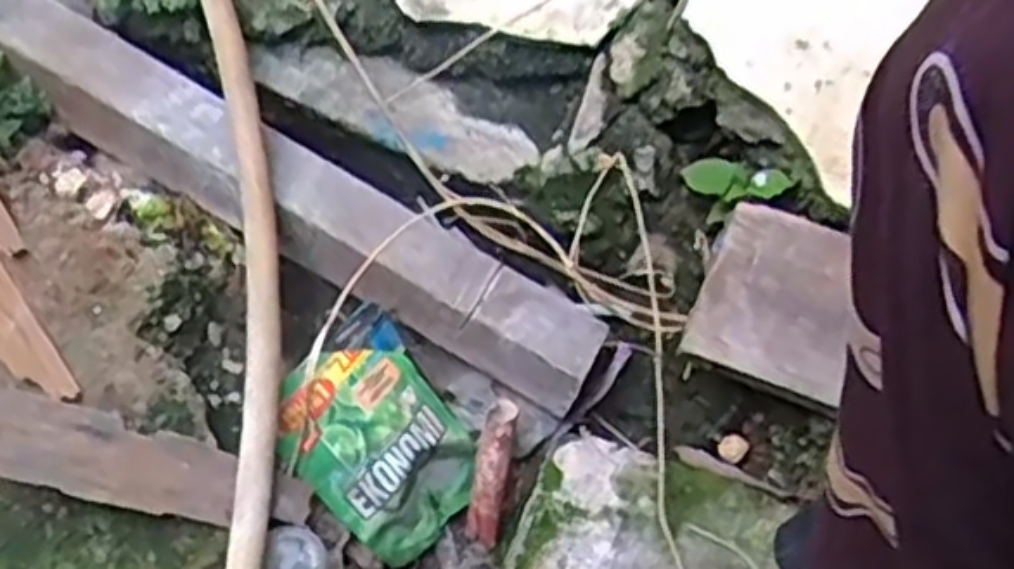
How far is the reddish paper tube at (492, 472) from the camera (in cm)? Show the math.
Edge pixels: (503, 397), (479, 541)
True size ≈ 9.4 cm
Apparent size = sqrt((503 - 479)^2 + (541 - 397)^2) = 146 px
Focal length ≈ 1060 px
Depth = focal length * true size / apparent size = 1060 * 9.4 / 146 = 68.2 cm
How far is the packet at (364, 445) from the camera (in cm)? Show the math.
Edge pixels: (299, 365), (456, 514)
True size ≈ 13.4 cm
Apparent size = sqrt((456 - 299)^2 + (514 - 365)^2) = 216 px
Depth = focal length * true size / apparent size = 1060 * 13.4 / 216 = 65.8 cm
